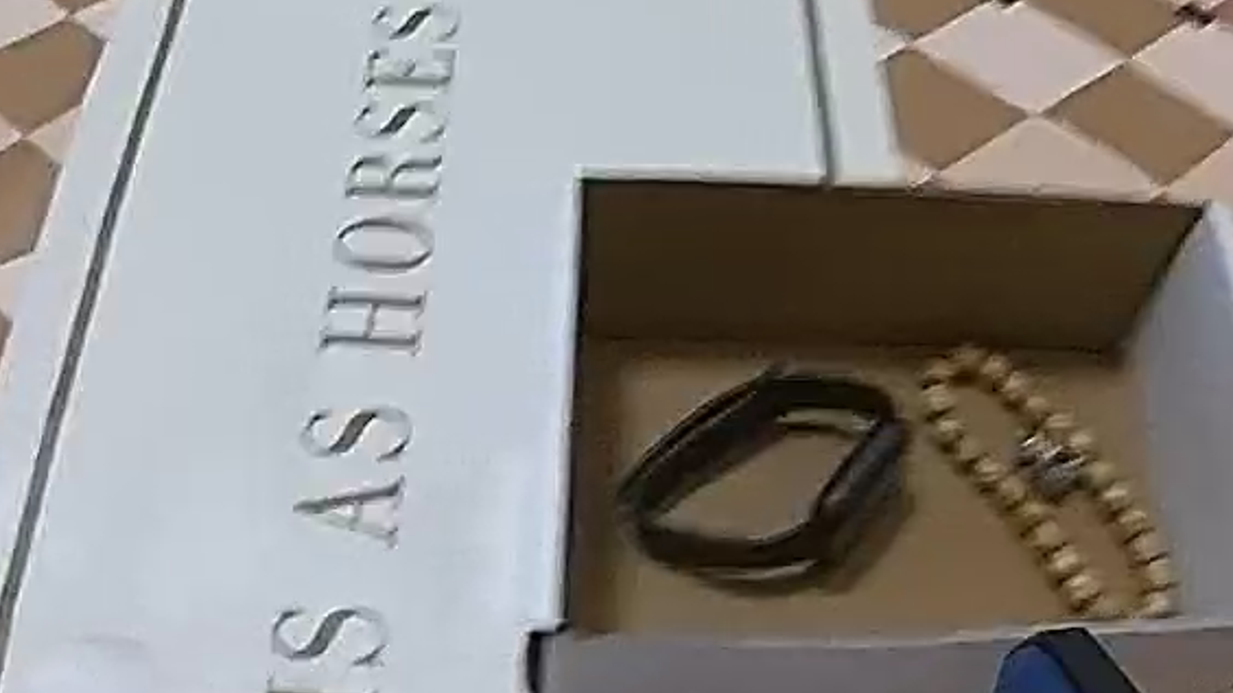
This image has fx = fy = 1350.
[INFO] gripper opening for the black wristband @ (766, 407): 0.069 m
[INFO] depth reading for the black wristband @ (766, 407): 0.351 m
